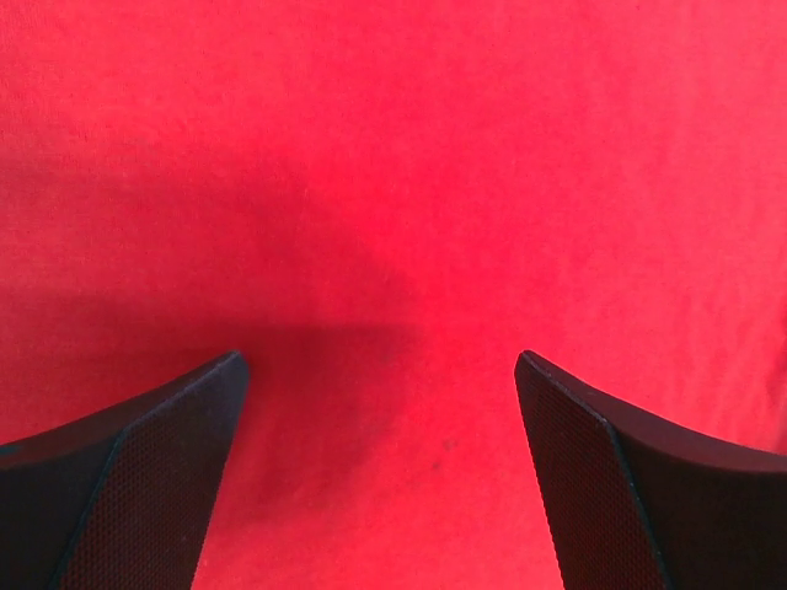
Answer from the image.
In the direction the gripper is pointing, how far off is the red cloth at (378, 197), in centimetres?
4.8

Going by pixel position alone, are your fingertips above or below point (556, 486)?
Above.

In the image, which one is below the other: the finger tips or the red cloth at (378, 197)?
The finger tips.

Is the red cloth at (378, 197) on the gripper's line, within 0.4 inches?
No.

